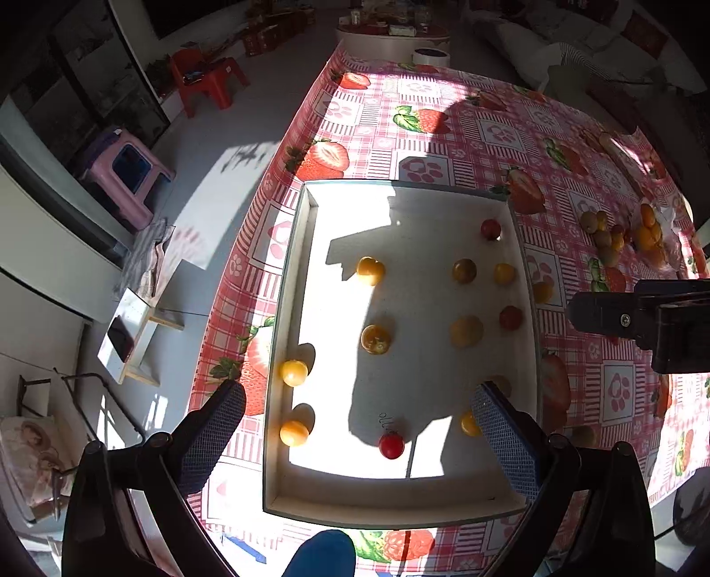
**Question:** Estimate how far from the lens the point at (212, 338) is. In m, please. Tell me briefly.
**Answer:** Maybe 0.191 m.

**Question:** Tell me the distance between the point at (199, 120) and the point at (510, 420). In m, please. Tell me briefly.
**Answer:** That's roughly 2.092 m.

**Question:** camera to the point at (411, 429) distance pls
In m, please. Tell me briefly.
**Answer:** Estimated at 0.196 m.

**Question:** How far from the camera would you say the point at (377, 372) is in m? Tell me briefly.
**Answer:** The camera is 0.213 m from the point at (377, 372).

